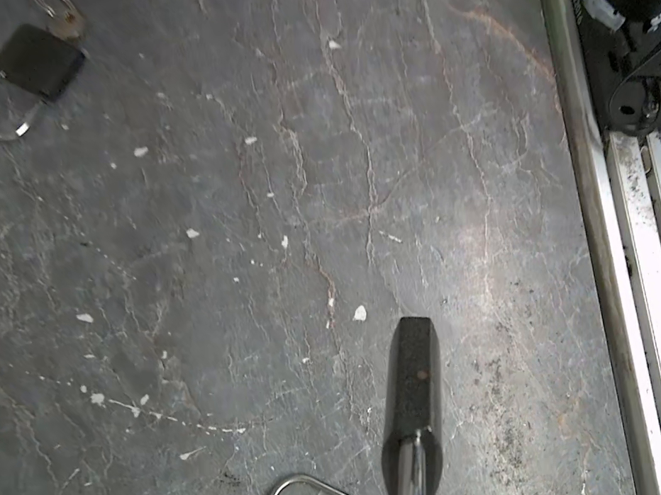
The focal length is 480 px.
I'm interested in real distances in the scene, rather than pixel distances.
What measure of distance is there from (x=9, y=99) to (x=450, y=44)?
251 millimetres

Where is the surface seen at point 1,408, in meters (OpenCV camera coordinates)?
(-0.146, 0.069, 0.245)

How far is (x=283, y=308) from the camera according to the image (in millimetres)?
262

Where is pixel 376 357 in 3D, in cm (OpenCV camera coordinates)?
(2.7, 5.6, 25.7)

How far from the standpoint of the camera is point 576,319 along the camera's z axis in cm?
26.9

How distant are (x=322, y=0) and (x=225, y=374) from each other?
22.0 cm

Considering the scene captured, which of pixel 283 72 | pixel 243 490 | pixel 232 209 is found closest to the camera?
pixel 243 490

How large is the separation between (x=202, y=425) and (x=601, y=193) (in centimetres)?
27.0

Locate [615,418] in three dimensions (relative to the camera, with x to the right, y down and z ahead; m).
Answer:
(0.169, 0.095, 0.255)

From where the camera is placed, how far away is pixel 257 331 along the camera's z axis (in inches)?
10.16

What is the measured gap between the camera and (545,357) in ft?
0.861

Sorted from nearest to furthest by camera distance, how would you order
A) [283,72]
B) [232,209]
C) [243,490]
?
1. [243,490]
2. [232,209]
3. [283,72]

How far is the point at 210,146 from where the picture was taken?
0.283 m

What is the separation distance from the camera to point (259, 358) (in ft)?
0.836

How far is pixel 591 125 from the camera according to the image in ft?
0.996

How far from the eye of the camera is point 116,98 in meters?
0.287

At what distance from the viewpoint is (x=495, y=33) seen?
31.6 cm

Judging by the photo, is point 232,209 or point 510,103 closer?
point 232,209

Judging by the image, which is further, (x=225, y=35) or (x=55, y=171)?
(x=225, y=35)

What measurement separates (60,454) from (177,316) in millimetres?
75

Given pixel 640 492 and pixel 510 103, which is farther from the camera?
pixel 510 103

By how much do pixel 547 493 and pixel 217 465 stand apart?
175 mm
